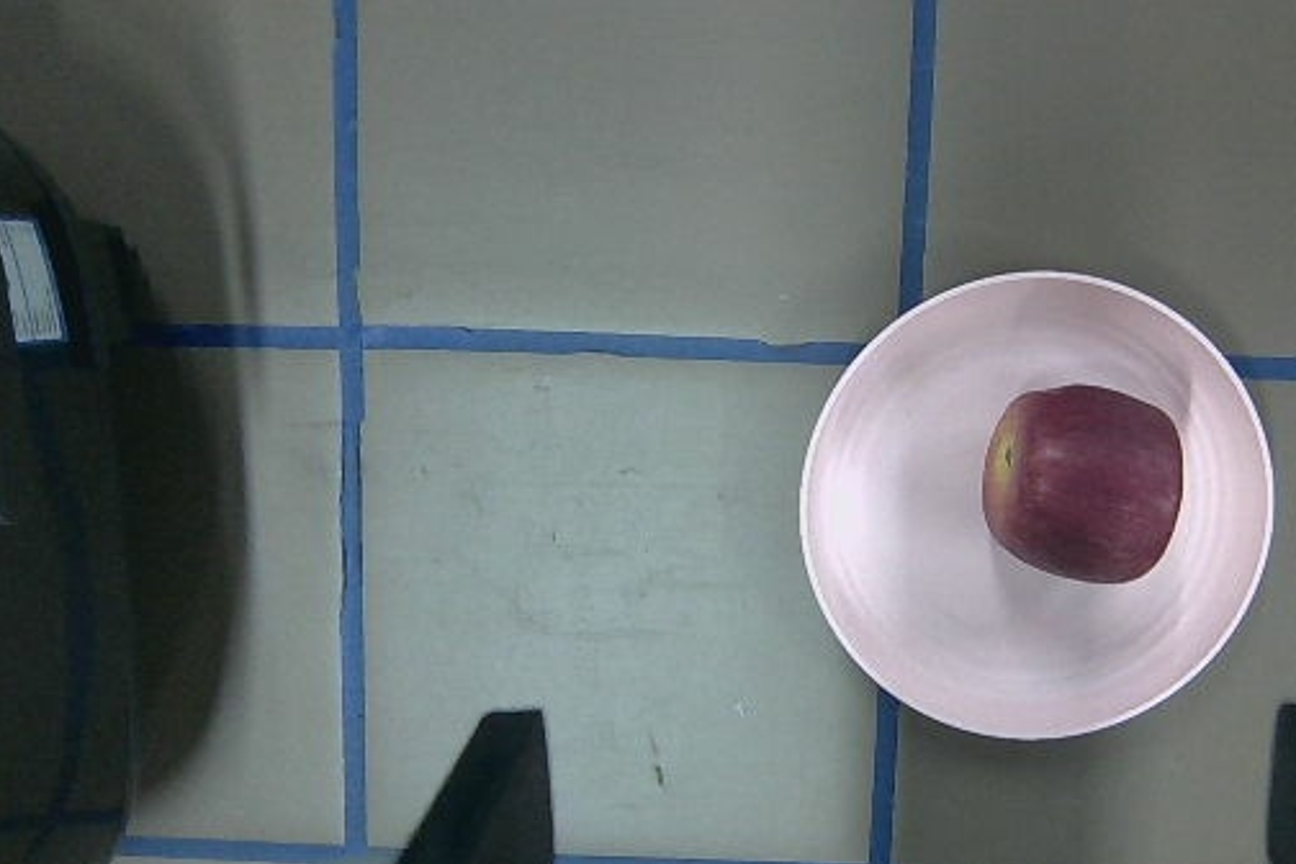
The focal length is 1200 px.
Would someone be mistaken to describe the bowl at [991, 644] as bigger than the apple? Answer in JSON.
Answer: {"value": "no"}
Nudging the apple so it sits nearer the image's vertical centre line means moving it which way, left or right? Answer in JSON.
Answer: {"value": "left"}
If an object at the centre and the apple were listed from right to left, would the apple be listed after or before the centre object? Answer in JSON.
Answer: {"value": "before"}
